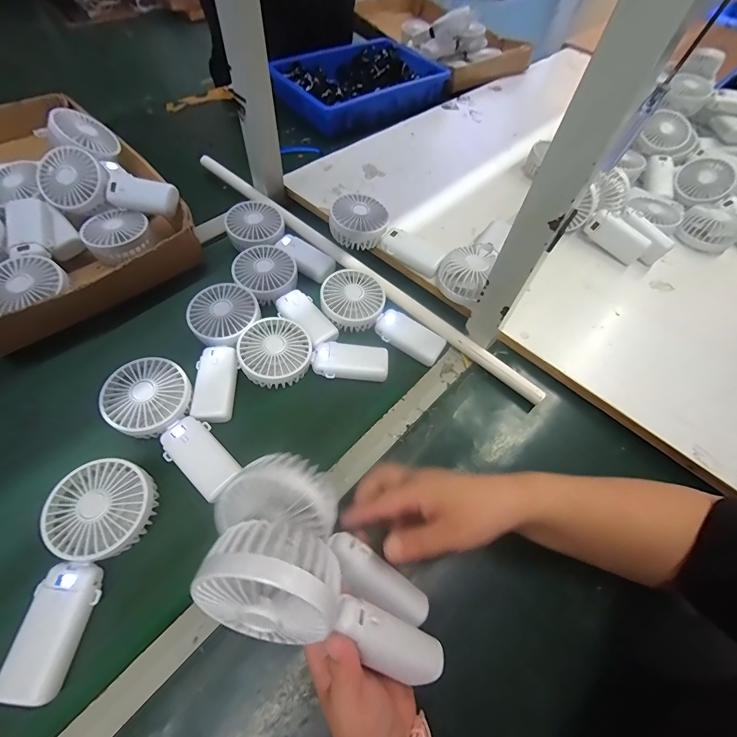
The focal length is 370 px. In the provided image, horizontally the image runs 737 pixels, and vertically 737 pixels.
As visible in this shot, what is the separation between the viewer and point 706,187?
640 millimetres

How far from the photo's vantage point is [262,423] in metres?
0.431

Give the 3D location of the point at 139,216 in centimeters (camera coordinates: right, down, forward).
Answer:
(-33.3, -22.1, 53.4)

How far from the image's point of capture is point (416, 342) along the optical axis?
0.483 m

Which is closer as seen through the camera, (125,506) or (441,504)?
(441,504)

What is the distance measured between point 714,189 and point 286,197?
743mm

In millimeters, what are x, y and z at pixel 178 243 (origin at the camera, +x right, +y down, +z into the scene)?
(-264, -174, 509)

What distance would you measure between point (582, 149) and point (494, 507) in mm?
278

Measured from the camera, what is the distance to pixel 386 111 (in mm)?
794

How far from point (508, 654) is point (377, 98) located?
0.942 meters

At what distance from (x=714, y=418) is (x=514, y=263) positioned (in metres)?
0.327

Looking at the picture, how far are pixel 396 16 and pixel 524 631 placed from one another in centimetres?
149.3

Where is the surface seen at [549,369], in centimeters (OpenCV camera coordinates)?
(23.4, 0.2, 47.5)

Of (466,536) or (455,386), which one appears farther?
(455,386)

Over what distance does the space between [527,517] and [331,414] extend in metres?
0.240

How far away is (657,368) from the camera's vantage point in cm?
48.1

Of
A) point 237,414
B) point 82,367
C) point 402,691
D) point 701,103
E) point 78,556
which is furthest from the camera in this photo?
point 701,103

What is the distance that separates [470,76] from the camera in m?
0.872

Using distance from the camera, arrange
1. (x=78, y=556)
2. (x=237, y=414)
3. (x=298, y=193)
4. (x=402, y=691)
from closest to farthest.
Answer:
1. (x=402, y=691)
2. (x=78, y=556)
3. (x=237, y=414)
4. (x=298, y=193)

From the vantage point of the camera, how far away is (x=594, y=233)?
57.9cm

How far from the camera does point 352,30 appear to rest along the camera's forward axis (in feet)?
3.331

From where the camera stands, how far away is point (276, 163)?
579 mm

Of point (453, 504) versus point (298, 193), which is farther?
point (298, 193)
